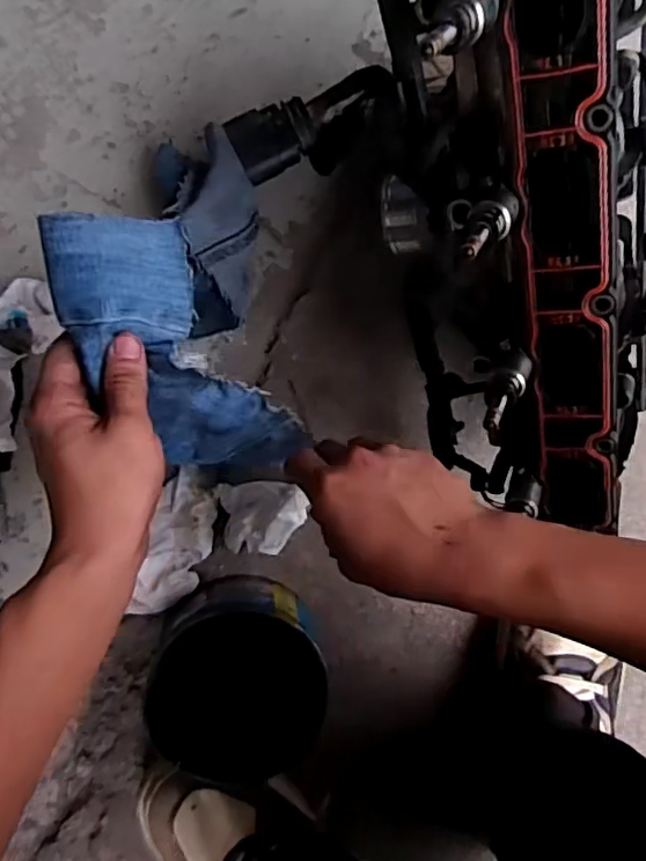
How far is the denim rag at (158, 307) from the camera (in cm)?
39.2
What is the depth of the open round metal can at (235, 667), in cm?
49.2
